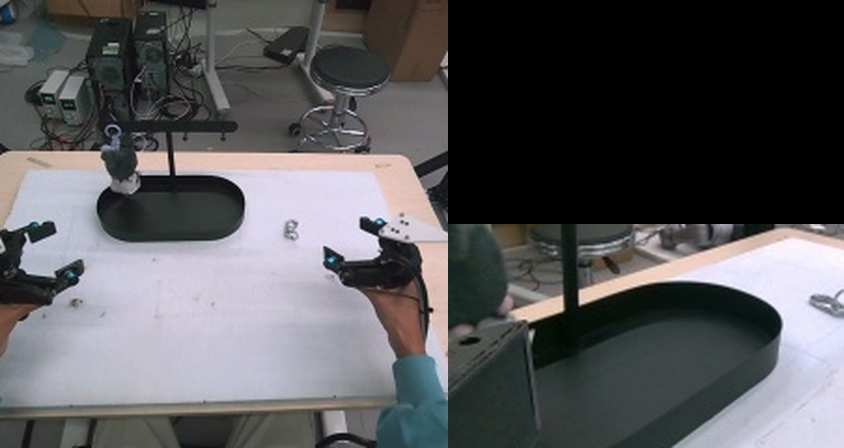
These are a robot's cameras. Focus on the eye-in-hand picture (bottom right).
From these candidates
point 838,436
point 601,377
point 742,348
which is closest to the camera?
point 838,436

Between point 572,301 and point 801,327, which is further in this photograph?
point 801,327

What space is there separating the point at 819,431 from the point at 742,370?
66 millimetres

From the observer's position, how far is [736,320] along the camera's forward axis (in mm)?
447

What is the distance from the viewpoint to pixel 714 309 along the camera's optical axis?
1.519ft

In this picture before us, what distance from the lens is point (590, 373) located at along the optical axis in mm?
375

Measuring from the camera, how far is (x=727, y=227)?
2.402 metres

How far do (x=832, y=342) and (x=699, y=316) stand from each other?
0.128 metres

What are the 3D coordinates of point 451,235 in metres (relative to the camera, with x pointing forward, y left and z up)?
(0.264, 0.101, 0.053)

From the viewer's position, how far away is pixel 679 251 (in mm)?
2540

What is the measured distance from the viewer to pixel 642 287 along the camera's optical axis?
0.452 m

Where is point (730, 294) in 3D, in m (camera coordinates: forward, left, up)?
(0.451, -0.082, 0.040)

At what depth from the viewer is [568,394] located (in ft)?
1.144

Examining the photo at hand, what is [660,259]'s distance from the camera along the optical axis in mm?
2473

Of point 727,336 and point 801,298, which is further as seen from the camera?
point 801,298

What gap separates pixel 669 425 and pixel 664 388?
0.070 metres

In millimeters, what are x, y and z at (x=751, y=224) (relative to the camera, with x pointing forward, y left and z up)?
(1524, -352, 369)

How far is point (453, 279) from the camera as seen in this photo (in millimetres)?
270

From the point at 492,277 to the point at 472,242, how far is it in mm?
22

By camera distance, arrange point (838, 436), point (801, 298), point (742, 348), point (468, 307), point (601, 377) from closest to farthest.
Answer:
1. point (468, 307)
2. point (838, 436)
3. point (601, 377)
4. point (742, 348)
5. point (801, 298)

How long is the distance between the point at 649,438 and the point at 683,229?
2341 millimetres

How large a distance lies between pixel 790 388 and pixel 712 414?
0.238 ft

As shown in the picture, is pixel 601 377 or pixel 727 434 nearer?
pixel 727 434
